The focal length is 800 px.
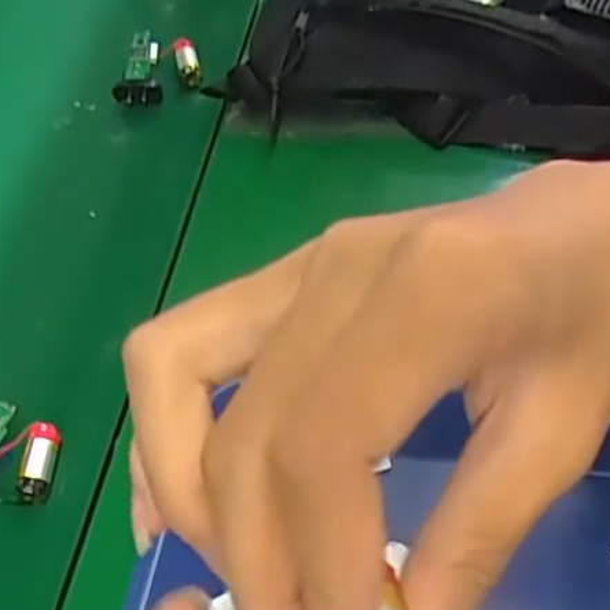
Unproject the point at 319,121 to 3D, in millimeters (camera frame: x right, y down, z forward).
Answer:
(9, -117, 518)

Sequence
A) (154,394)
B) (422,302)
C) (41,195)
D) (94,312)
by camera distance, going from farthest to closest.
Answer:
(41,195) → (94,312) → (154,394) → (422,302)

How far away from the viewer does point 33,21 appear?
82.3 centimetres

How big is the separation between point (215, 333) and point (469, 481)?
60mm

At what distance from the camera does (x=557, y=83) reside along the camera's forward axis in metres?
0.469

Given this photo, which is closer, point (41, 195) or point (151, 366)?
point (151, 366)

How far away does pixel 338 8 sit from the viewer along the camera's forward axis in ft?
1.607

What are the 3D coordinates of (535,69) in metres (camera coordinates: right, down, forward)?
(0.133, -0.136, 0.468)

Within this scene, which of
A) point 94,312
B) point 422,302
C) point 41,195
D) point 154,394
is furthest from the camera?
point 41,195

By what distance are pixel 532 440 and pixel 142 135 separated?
0.440m

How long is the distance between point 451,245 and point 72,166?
43.3 centimetres

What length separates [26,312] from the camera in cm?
46.5

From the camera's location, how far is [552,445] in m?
0.166

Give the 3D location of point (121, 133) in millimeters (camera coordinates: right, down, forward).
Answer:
(-124, -116, 552)

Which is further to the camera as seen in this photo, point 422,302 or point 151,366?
point 151,366

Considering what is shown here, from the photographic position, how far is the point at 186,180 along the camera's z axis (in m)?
0.523

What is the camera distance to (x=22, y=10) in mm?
821

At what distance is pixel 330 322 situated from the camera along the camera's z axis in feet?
0.491

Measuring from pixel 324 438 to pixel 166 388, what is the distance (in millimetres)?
41

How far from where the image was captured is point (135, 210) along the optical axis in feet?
1.667

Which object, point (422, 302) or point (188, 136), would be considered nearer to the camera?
point (422, 302)

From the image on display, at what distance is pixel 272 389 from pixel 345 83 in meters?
0.396

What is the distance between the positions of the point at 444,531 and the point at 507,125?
367 millimetres
